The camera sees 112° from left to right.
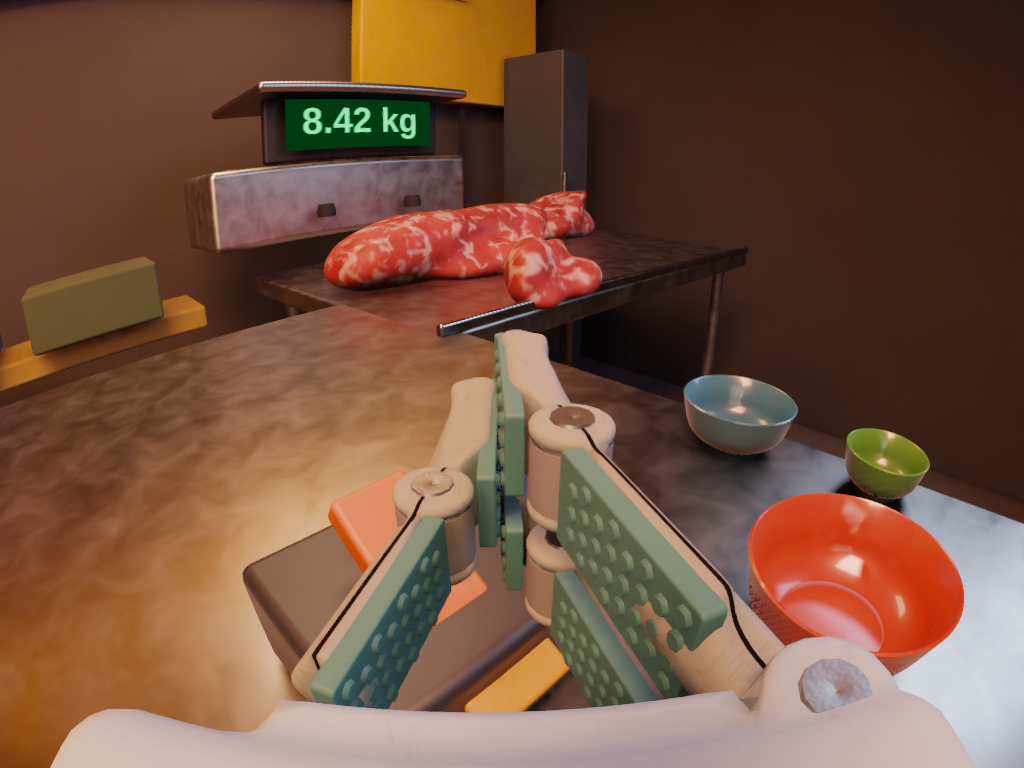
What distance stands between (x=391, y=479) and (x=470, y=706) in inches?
4.53

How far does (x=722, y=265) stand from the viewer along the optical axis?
1616 millimetres

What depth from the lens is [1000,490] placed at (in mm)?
1646

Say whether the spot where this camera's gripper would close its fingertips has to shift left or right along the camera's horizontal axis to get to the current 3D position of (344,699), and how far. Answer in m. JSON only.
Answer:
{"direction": "left", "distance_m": 0.017}

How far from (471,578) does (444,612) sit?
2.3 centimetres

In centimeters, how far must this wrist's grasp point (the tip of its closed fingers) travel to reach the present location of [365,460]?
38.1

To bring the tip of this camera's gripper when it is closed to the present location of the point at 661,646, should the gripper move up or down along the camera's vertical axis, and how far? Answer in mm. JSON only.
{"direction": "down", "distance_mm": 18}

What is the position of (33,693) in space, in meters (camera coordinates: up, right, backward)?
(-0.198, -0.306, -0.191)

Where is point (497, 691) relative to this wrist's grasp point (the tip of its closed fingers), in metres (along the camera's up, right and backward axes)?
(-0.120, -0.003, -0.069)

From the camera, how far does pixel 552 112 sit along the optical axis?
2.14 metres

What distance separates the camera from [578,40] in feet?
8.28

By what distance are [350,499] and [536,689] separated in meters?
0.12

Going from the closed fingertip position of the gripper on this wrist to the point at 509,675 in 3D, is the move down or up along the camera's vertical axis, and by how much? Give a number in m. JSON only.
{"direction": "down", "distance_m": 0.115}

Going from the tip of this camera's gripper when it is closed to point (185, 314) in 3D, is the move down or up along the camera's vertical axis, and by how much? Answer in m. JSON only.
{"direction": "up", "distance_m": 0.191}

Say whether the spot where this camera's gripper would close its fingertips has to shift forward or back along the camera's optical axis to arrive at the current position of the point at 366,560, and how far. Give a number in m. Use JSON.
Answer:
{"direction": "forward", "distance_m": 0.092}

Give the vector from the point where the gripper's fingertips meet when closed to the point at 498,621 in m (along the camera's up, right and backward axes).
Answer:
(-0.093, -0.003, -0.087)

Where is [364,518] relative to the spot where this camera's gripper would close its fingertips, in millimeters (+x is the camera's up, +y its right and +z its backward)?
(-50, -66, -103)

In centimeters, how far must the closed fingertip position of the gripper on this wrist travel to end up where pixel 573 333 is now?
229.7

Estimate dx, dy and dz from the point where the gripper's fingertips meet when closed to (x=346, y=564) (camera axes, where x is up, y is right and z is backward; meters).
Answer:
(-0.079, -0.081, -0.118)

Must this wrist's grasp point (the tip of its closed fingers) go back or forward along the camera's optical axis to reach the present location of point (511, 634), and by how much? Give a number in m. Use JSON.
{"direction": "forward", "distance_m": 0.081}
